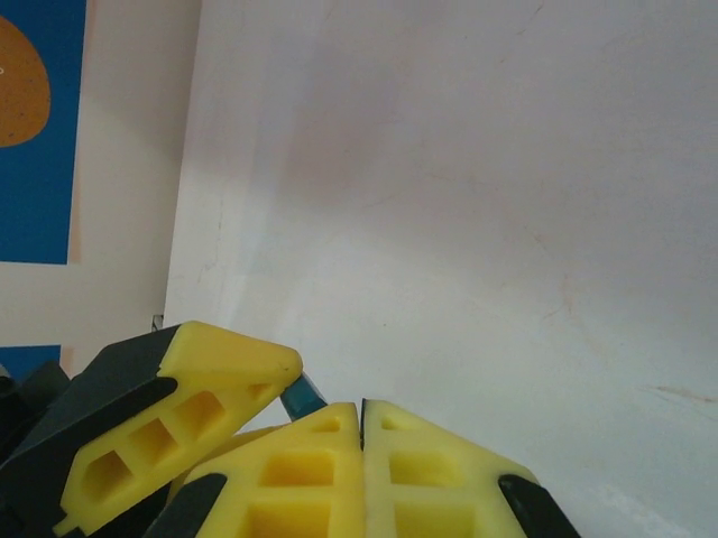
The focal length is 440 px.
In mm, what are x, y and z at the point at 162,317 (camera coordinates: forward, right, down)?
(699, -310, 78)

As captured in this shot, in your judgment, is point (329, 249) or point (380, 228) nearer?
point (380, 228)

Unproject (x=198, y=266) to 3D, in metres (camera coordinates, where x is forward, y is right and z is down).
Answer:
(0.530, -0.191, -0.003)

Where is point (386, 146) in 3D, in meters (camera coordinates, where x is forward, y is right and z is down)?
(0.246, 0.017, -0.069)

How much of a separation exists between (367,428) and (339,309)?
198mm

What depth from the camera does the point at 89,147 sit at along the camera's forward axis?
0.597 metres

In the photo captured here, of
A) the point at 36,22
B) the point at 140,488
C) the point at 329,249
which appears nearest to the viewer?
the point at 140,488

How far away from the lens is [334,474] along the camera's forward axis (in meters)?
0.065

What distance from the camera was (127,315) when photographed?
68.2 centimetres

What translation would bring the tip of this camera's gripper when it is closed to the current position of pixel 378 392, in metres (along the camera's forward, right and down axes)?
(0.145, 0.011, 0.034)

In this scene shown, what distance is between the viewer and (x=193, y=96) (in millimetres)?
594

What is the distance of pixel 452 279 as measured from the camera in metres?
0.201

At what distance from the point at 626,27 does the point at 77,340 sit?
743 millimetres

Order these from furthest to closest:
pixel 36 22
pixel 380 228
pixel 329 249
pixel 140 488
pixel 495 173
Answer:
1. pixel 36 22
2. pixel 329 249
3. pixel 380 228
4. pixel 495 173
5. pixel 140 488

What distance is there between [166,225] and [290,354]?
2.019 feet

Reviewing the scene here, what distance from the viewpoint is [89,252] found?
0.630 meters

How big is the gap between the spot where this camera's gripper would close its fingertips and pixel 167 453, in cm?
5.2

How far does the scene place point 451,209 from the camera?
20.4 cm

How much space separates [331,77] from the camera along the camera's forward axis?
29.9 cm

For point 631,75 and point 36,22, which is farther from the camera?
point 36,22

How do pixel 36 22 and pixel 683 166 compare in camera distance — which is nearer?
pixel 683 166

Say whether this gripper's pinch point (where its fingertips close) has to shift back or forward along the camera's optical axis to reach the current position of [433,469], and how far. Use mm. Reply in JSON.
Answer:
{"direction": "back", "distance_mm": 22}

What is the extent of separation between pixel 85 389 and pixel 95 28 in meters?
0.632

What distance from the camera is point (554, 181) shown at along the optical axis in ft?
0.534

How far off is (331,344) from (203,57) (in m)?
0.466

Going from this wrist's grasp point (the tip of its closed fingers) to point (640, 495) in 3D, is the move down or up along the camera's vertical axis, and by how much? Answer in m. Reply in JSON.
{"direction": "down", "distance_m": 0.036}

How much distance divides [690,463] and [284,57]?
36.6 cm
